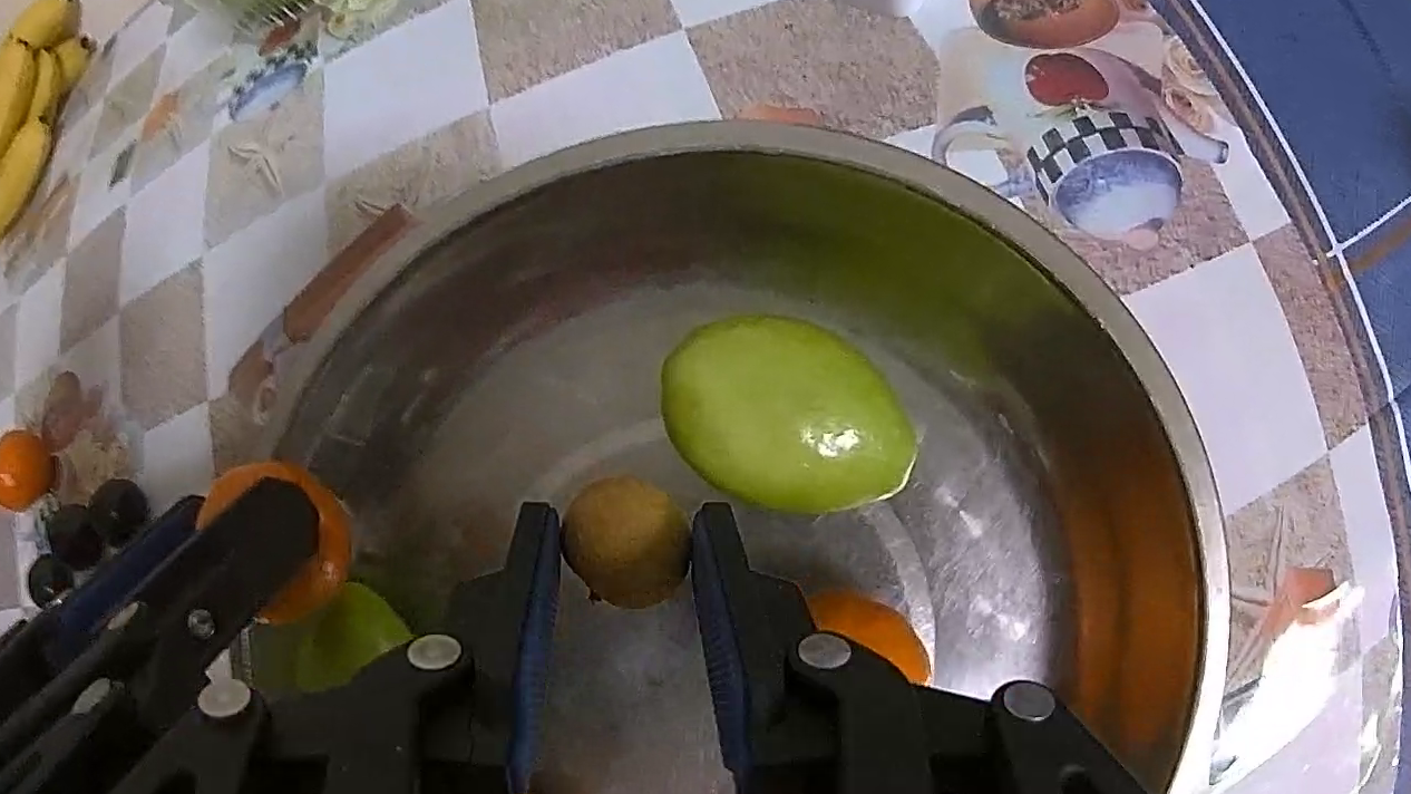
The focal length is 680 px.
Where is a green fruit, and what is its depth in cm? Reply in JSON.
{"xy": [772, 409], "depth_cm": 12.5}
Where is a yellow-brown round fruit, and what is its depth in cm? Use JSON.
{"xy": [623, 525], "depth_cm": 12.2}
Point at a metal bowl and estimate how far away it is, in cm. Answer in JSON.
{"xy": [1051, 540], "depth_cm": 12.7}
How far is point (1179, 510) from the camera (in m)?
0.10
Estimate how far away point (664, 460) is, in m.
0.16
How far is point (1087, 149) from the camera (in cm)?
14.7
